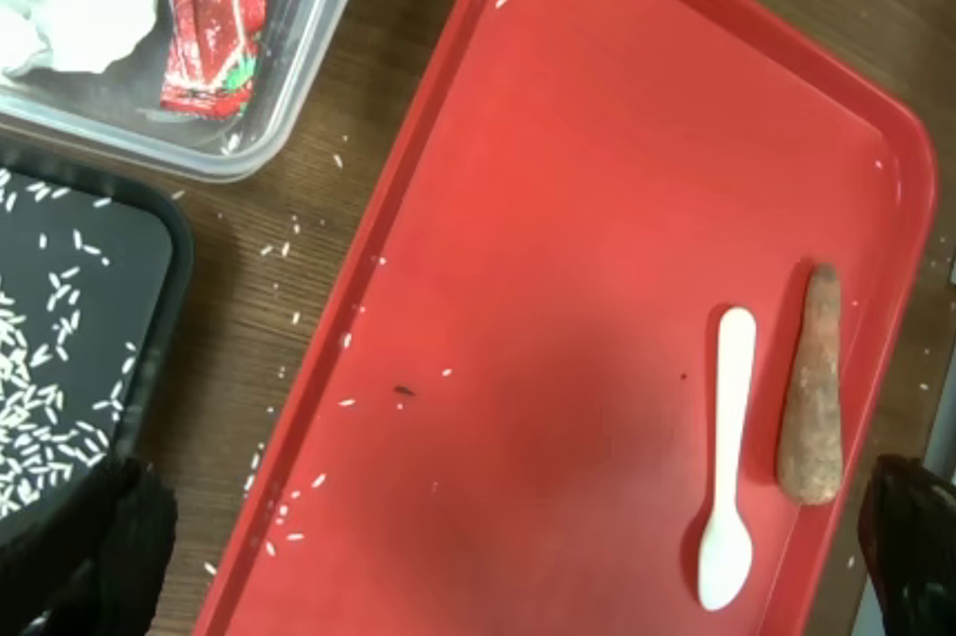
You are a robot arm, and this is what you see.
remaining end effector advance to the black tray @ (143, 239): 18 centimetres
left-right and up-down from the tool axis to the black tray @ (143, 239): 14 centimetres left; 5 centimetres down
